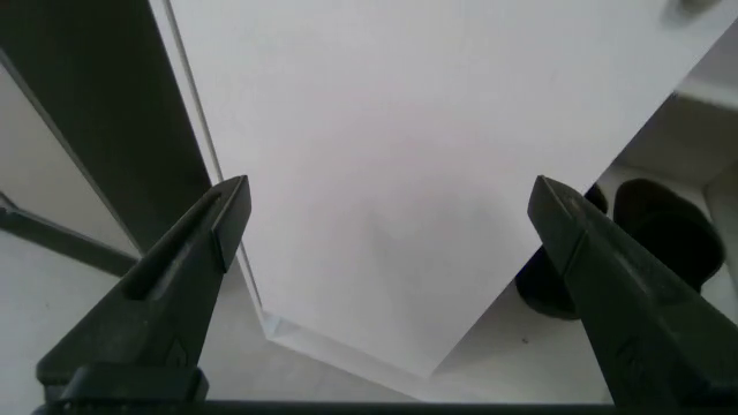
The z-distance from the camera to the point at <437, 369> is 45.8 cm.
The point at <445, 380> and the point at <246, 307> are 36.1 cm apart.
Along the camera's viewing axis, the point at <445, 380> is 44.8 cm out.
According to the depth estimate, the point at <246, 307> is 64.4 cm from the camera.
